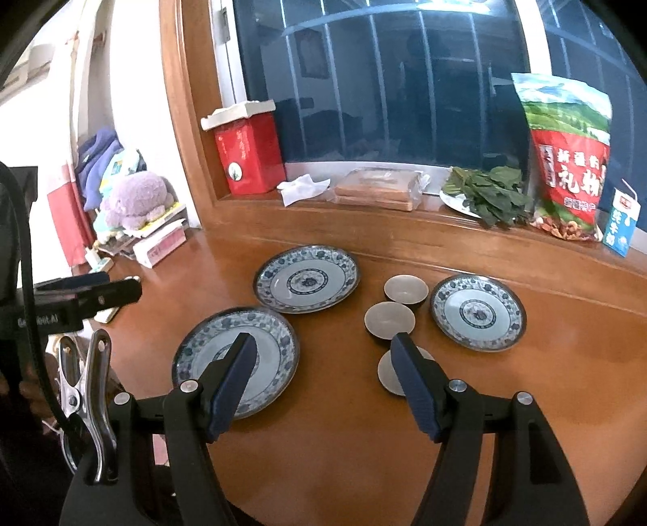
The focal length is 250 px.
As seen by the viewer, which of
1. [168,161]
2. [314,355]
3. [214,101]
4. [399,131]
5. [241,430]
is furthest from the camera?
[168,161]

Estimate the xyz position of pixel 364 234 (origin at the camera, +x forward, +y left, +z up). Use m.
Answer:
(0.421, -0.070, 0.065)

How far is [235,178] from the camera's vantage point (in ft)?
1.801

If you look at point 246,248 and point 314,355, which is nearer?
point 314,355

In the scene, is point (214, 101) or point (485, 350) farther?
point (214, 101)

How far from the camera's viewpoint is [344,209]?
41.6cm

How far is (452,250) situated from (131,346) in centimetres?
56.7

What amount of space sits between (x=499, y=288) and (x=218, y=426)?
15.44 inches

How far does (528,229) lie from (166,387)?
1.879ft

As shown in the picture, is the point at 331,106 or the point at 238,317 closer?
the point at 238,317

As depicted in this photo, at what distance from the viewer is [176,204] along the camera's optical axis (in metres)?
0.662

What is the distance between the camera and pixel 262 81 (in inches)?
18.60

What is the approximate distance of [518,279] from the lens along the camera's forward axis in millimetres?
319

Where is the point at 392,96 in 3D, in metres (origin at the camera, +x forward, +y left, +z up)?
(0.384, -0.132, 0.341)

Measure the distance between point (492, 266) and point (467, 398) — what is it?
0.354 meters

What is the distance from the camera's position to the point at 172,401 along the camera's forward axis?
0.061m

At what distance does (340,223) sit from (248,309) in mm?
215

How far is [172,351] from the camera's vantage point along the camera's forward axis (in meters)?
0.315

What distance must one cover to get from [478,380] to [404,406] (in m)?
0.093

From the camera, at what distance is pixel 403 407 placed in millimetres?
219

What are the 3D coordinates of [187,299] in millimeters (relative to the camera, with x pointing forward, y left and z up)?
(414, 256, -51)

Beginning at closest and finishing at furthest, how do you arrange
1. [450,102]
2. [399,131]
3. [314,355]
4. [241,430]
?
[241,430], [314,355], [450,102], [399,131]

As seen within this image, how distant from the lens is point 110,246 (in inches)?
21.18
